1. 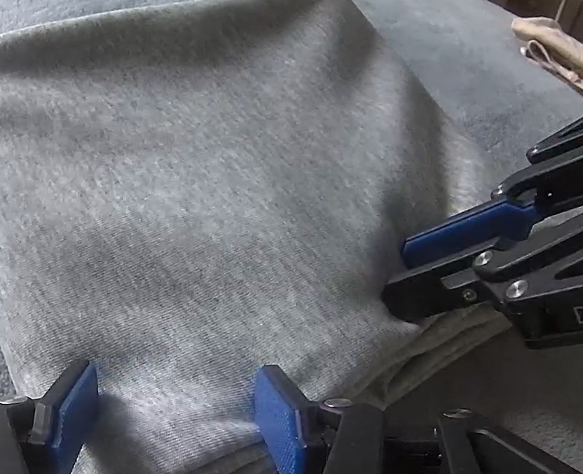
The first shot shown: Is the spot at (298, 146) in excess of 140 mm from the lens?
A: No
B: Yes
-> B
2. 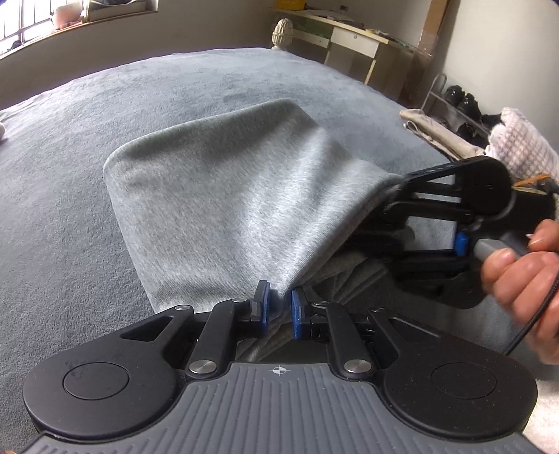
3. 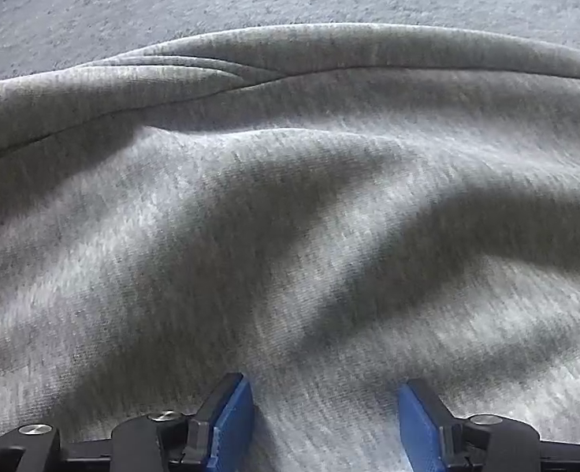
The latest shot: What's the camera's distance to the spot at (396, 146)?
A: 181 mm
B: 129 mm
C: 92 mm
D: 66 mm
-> A
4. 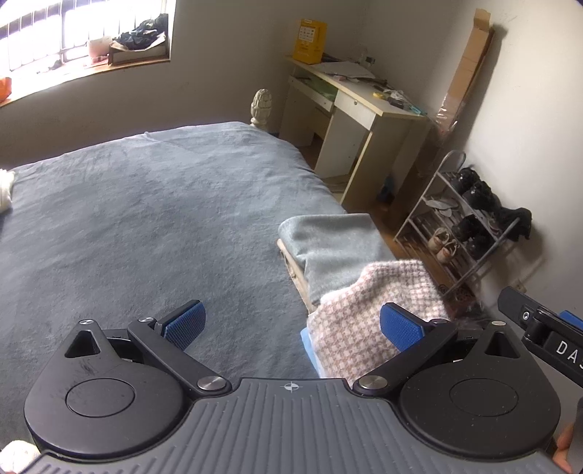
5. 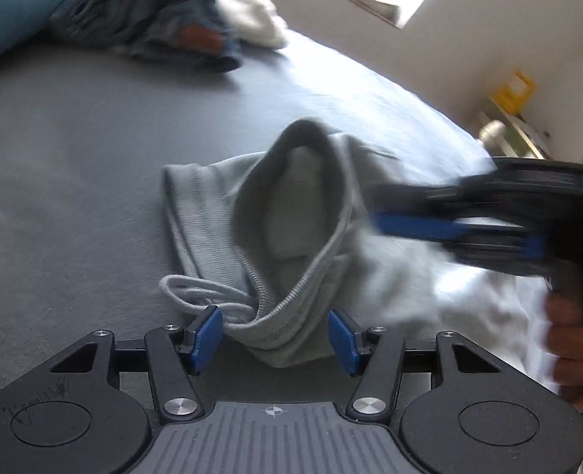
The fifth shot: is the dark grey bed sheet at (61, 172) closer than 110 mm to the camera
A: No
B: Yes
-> A
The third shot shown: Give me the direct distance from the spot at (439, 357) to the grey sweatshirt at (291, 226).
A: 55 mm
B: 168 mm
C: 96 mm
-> A
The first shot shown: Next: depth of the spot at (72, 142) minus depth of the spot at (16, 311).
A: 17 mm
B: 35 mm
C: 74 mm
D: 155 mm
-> B
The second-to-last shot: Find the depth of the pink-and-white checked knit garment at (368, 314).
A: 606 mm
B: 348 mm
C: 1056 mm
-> B
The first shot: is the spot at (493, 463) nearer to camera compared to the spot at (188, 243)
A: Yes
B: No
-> A
